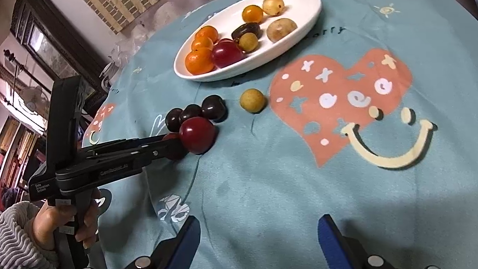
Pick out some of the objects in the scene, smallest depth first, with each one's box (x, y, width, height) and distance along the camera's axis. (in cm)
yellow round fruit: [239, 89, 28, 25]; 21.2 cm
black plum: [201, 95, 26, 27]; 23.2 cm
brown potato: [266, 18, 31, 25]; 23.3 cm
black plum: [179, 104, 23, 20]; 24.3 cm
black plum: [165, 108, 18, 25]; 25.4 cm
yellow round fruit: [238, 32, 21, 21]; 26.2 cm
clear plastic bag: [110, 2, 70, 67]; 97.2 cm

